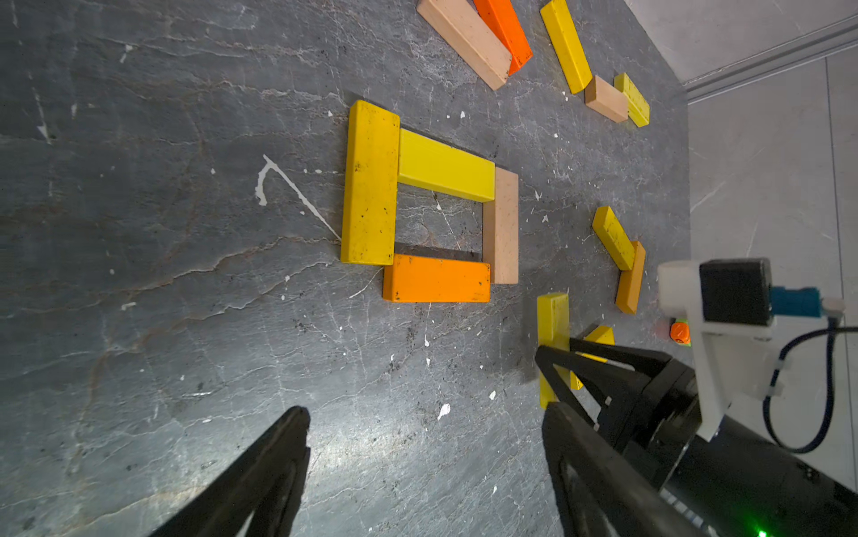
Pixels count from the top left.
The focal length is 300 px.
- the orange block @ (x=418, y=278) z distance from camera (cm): 19.4
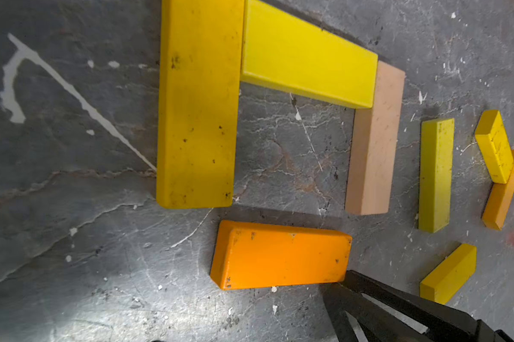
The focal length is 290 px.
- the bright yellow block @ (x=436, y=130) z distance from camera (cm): 22.5
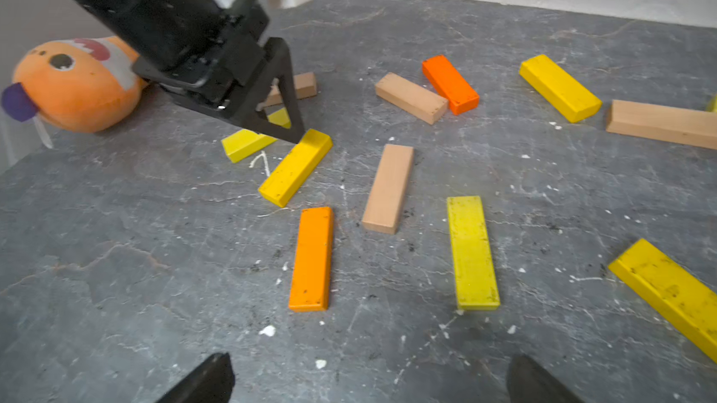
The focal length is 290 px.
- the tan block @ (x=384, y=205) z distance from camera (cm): 26.2
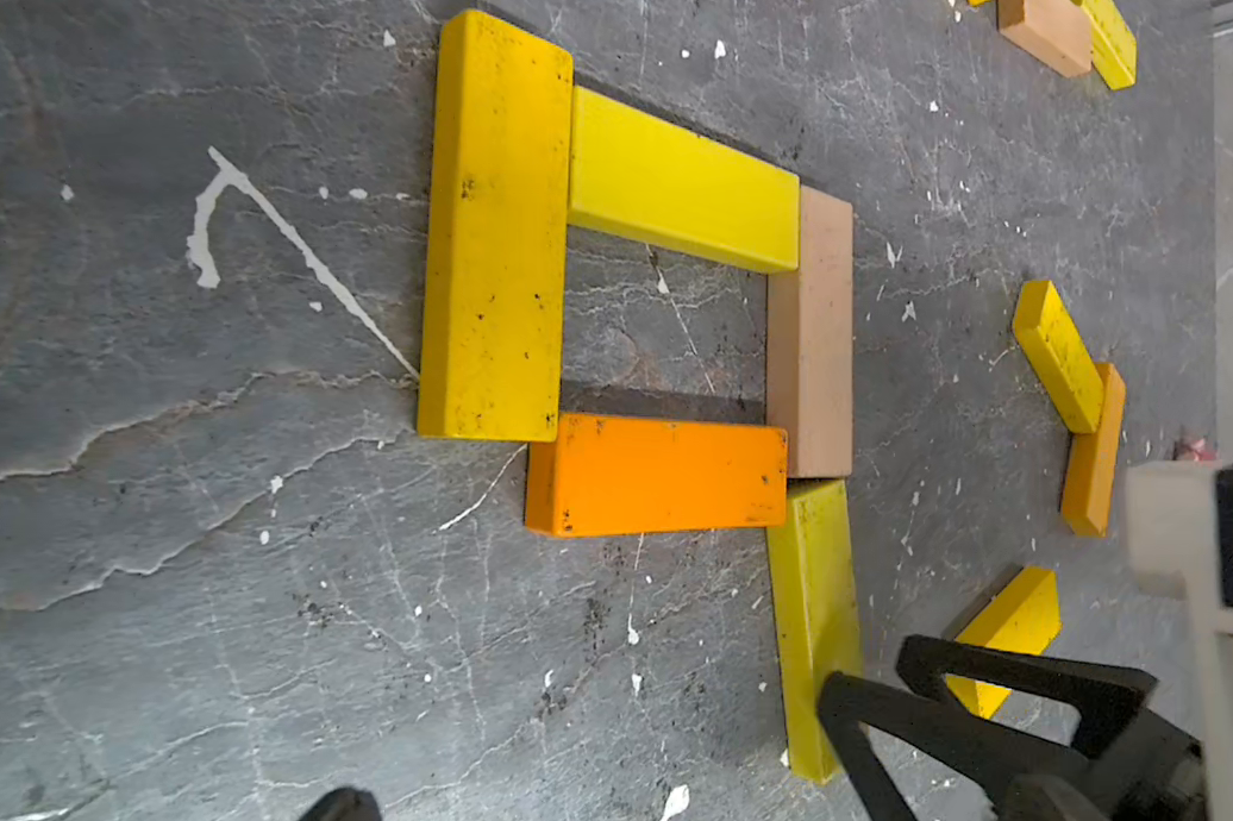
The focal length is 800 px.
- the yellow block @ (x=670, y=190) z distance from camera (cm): 21.7
